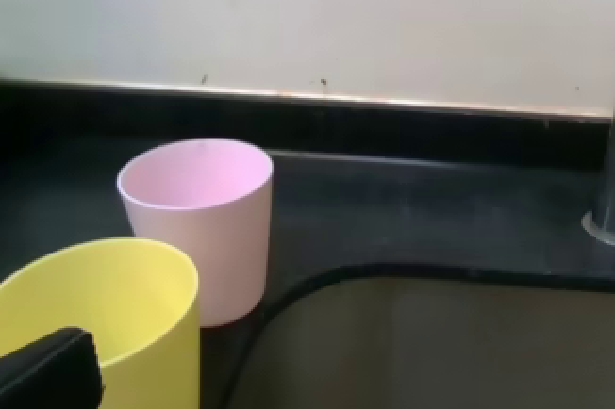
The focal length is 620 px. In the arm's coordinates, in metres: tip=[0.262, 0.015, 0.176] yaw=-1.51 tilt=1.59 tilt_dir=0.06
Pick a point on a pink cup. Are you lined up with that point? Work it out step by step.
Pink cup: pixel (199, 223)
Where the gripper would land, going straight down: below the picture
Offset right in the picture: about -0.096 m
Offset up in the picture: about 0.168 m
Picture right, in the arm's axes = (cos(yaw), sin(yaw)) = (cos(-1.51), sin(-1.51)) = (0.061, -0.998)
Picture up, in the arm's axes = (-sin(yaw), cos(yaw)) = (0.998, 0.061)
Move = offset right * picture right + offset up * picture up = -0.096 * (0.061, -0.998) + 0.168 * (0.998, 0.061) = (0.162, 0.106) m
Goal = tip + move = (0.262, 0.015) + (0.162, 0.106) = (0.424, 0.121) m
Length of the move = sqrt(0.162^2 + 0.106^2) = 0.194 m
Lined up (within 0.02 m)? 0.194 >= 0.02, so no
